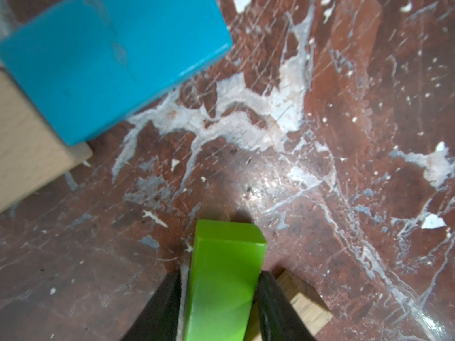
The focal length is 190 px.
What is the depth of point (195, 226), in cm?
9.1
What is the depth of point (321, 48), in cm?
7.7
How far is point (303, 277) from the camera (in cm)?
11.0
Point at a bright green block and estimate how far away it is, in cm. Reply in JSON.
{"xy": [229, 244], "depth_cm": 7.8}
